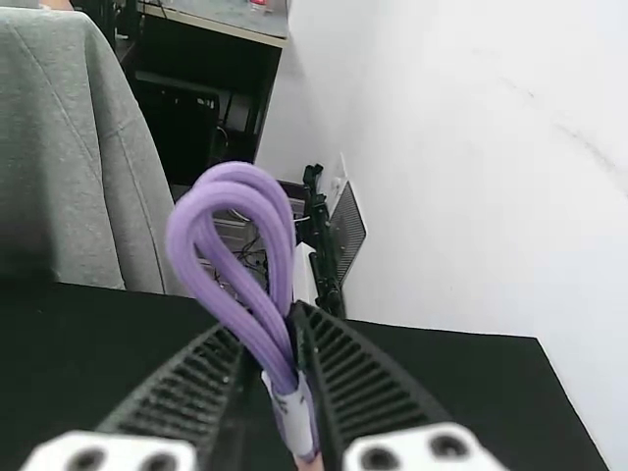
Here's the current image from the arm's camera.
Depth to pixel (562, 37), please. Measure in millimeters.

670

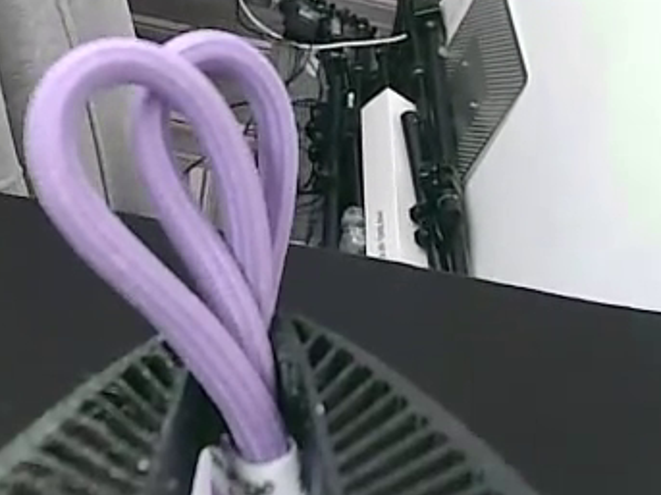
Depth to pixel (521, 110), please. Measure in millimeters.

1185

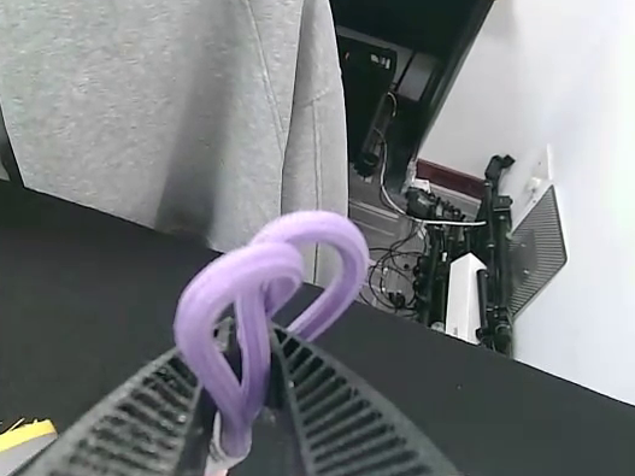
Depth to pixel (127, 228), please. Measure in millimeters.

533

